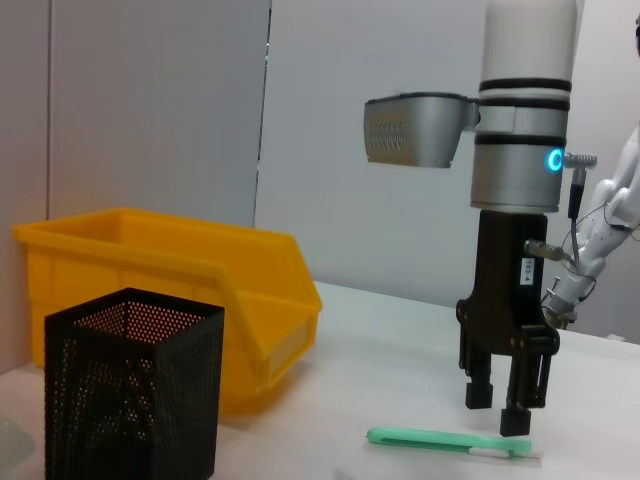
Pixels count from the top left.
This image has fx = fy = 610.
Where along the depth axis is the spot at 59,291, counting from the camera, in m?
approx. 0.479 m
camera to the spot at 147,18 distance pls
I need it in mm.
approx. 591 mm
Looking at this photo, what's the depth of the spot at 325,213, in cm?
approx. 85.9 cm
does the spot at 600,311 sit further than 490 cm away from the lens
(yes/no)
no
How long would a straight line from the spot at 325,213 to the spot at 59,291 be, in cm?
approx. 44.3 cm
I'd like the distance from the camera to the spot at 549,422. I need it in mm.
approx. 505 mm
